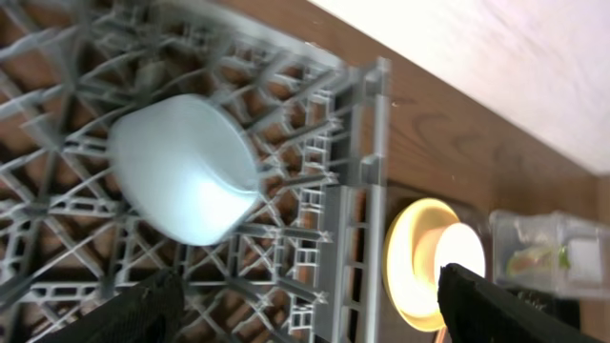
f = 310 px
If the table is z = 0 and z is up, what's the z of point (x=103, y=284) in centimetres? 1.7
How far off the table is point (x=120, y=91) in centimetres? 1.8
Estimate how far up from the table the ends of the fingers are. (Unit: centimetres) 24.2
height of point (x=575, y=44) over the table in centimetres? 17.8
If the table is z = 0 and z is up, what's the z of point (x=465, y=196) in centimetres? 0.0
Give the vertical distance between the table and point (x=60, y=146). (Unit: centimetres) 1.7
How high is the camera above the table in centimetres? 32.8
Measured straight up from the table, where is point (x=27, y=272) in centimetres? 1.6
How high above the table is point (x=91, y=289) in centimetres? 1.7
